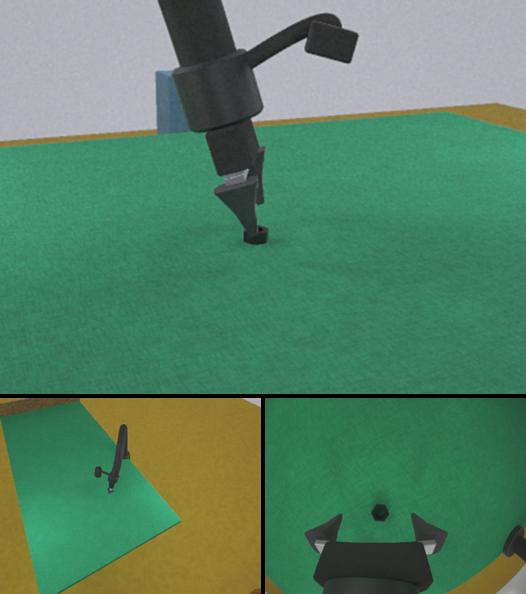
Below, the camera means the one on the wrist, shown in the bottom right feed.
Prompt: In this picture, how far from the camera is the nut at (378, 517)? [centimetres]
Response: 15

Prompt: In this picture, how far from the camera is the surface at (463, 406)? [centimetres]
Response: 14

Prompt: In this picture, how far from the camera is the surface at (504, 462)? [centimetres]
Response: 17

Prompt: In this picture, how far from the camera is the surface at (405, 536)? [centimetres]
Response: 17

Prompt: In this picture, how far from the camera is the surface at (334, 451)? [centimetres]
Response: 14

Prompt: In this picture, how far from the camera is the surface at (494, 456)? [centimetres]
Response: 16

